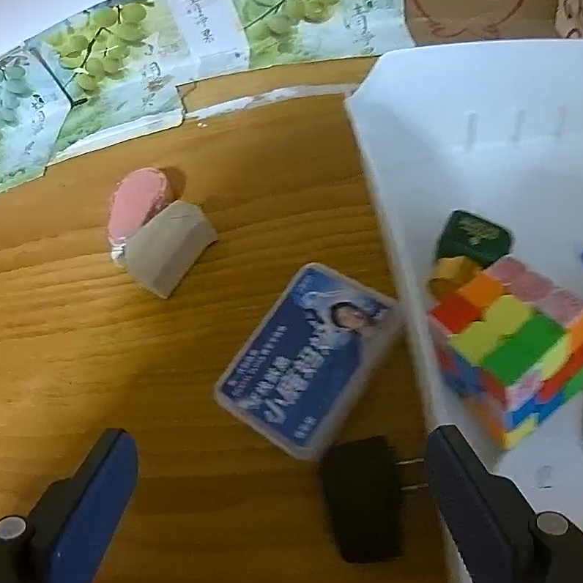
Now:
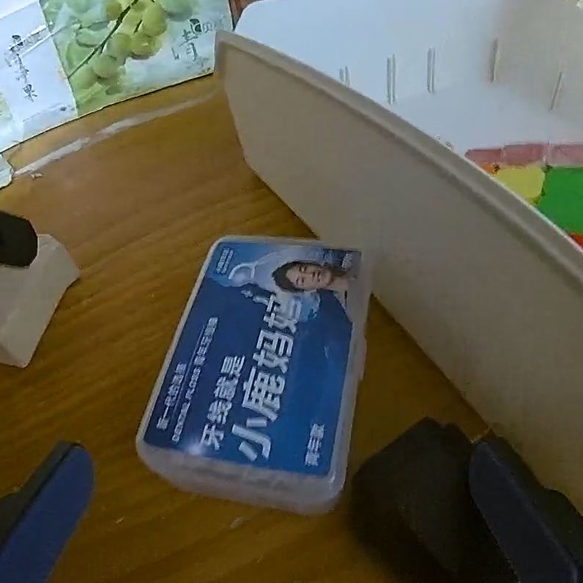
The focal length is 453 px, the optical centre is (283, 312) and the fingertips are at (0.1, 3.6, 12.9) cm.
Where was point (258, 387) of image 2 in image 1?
[290, 382]
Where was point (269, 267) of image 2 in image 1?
[329, 301]
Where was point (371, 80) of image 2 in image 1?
[500, 127]
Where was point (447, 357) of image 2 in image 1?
[419, 402]
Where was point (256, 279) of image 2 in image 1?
[318, 307]
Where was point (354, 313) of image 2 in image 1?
[365, 356]
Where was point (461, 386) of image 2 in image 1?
[426, 421]
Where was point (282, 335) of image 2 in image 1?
[317, 353]
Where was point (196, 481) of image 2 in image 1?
[240, 417]
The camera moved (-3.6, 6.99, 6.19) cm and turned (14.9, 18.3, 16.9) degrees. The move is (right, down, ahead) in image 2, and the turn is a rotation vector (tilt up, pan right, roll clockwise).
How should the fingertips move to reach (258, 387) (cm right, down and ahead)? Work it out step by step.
Same point in image 1: (290, 382)
Lens distortion: small
Without the rotation = (290, 382) rotated by (-14.9, -18.3, -16.9) degrees = (179, 533)
Parallax in y = 533 - 387 = 146 px
Pixels from centre = 533 - 312 = 221 px
Depth = (focal length * move down - pixels from centre * move ahead) / parallax = (453 * 6.99 - 221 * 6.19) / 146 = (3166.47 - 1367.99) / 146 = 1798.48 / 146 = 12.3 cm
Right of the camera = (x - centre x) * depth / focal length = (258 - 283) * 12.3 / 453 = -0.7 cm
Down from the camera = (y - centre y) * depth / focal length = (387 - 312) * 12.3 / 453 = 2.0 cm
From the fingertips = (right, down, depth) - fingertips = (-0.7, 2.0, 12.3) - (0.1, 3.6, 12.9) = (-0.8, -1.6, -0.6) cm
Between the fingers? maybe
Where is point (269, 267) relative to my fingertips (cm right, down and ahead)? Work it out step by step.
Same point in image 1: (329, 301)
Lens distortion: small
Without the rotation = (329, 301) rotated by (-14.9, -18.3, -16.9) degrees = (196, 430)
Parallax in y = 430 - 267 = 163 px
Pixels from centre = 430 - 312 = 118 px
Depth = (focal length * move down - pixels from centre * move ahead) / parallax = (453 * 6.99 - 118 * 6.19) / 163 = (3166.47 - 730.42) / 163 = 2436.05 / 163 = 14.9 cm
Right of the camera = (x - centre x) * depth / focal length = (269 - 283) * 14.9 / 453 = -0.5 cm
Down from the camera = (y - centre y) * depth / focal length = (267 - 312) * 14.9 / 453 = -1.5 cm
From the fingertips = (right, down, depth) - fingertips = (-0.5, -1.5, 14.9) - (0.1, 3.6, 12.9) = (-0.6, -5.1, 2.0) cm
Between the fingers? no
